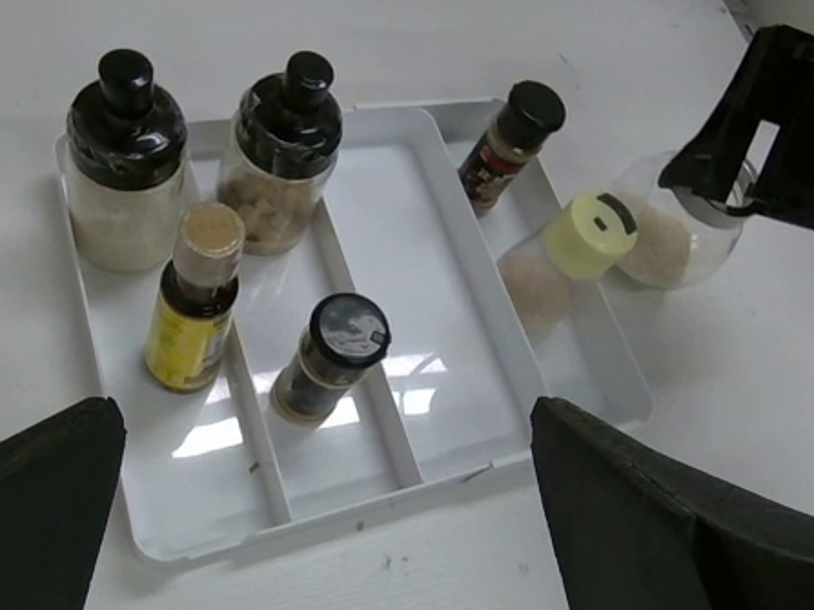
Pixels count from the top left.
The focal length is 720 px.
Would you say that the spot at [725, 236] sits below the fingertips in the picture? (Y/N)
N
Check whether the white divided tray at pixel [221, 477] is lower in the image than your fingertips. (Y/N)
Y
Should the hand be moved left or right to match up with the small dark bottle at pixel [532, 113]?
right
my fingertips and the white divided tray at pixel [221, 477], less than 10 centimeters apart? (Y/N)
N
